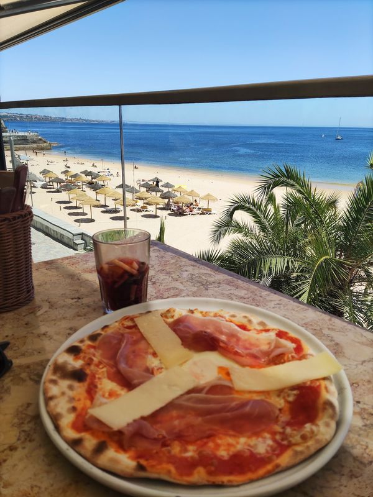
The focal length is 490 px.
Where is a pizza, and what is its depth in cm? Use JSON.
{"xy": [193, 397], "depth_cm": 47.7}
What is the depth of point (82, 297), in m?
0.770
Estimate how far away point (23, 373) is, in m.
0.574
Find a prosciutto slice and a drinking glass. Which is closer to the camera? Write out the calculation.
Prosciutto slice: at (201, 418), depth ≈ 46.3 cm
Drinking glass: at (122, 266), depth ≈ 67.8 cm
Depths: 46.3 < 67.8
Answer: prosciutto slice
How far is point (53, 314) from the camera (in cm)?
71.0
